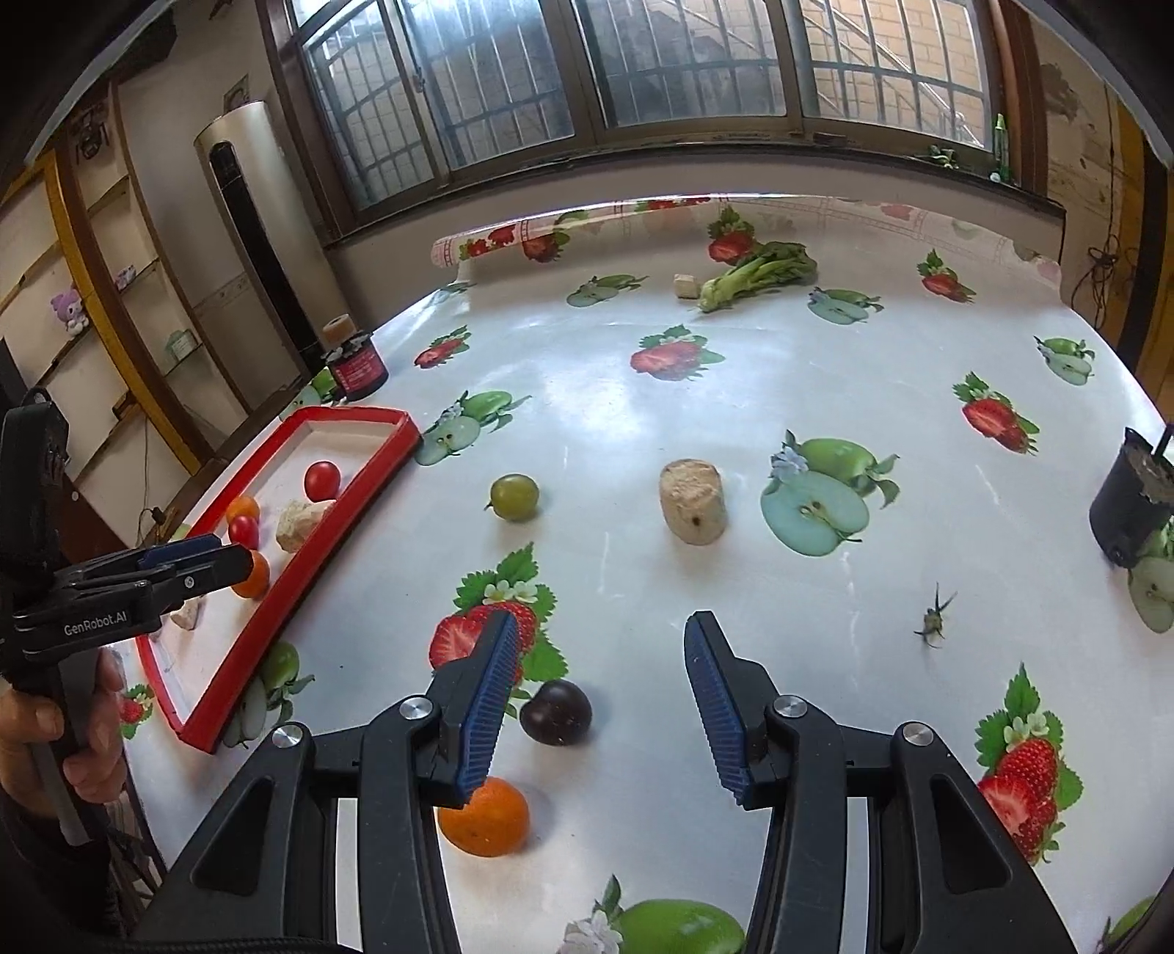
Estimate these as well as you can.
Does the green grape near (x=511, y=494) stretch wider than 0.05 meters? Yes or no? Answer: no
how far is it the orange near (x=491, y=826) to the beige cut chunk near (x=690, y=494)
(in m) Tell me briefly. Answer: Roughly 0.166 meters in a straight line.
Could you tell me how long the beige cut chunk near (x=690, y=494) is in the real world? (in m) Tell me briefly. Answer: 0.044 meters.
Tell me how wide the beige cut chunk near (x=690, y=494) is. (in m) Tell me briefly. Answer: Roughly 0.030 meters.
